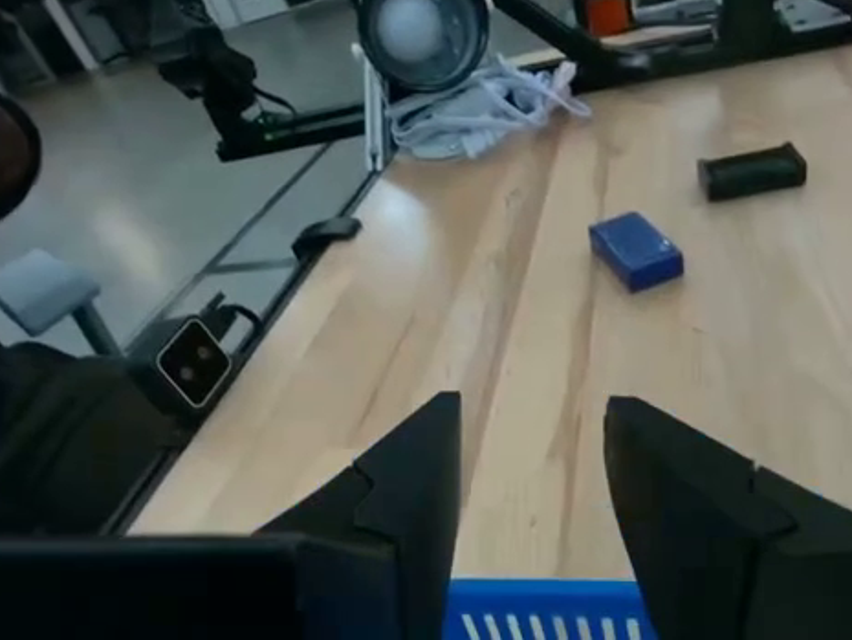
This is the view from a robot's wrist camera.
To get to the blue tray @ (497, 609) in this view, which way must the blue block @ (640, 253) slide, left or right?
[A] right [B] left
[B] left
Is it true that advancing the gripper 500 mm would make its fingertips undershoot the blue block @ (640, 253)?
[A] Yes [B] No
[B] No
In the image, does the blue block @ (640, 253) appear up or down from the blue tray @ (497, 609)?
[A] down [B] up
[B] up
